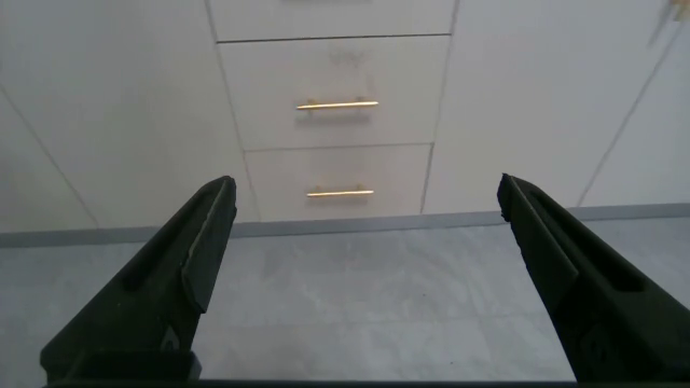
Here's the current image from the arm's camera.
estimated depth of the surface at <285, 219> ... 86.0 centimeters
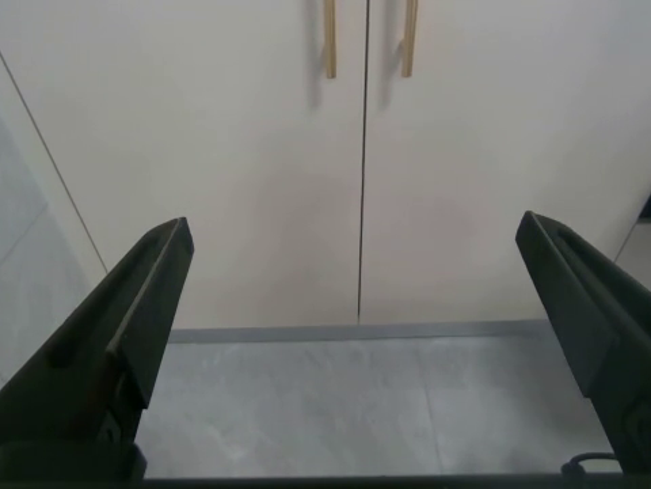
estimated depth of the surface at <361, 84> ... 49.1 centimeters
